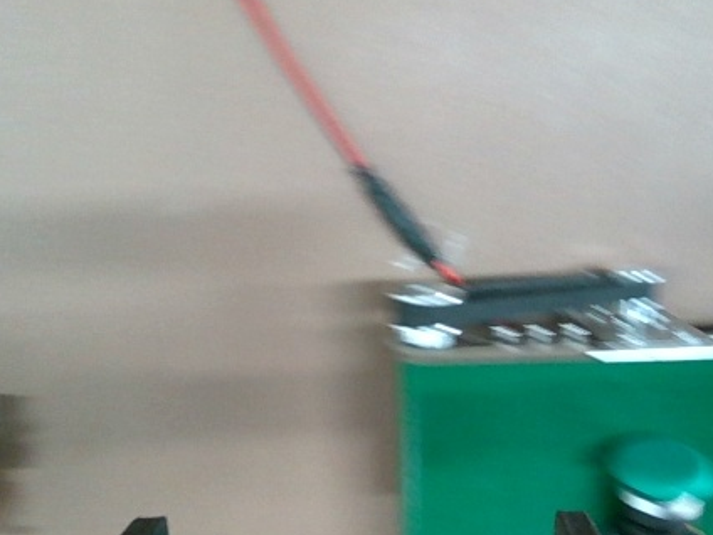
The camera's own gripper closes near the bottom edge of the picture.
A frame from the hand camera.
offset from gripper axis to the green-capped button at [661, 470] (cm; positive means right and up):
(11.8, -2.7)
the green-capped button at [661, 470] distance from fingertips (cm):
16.2
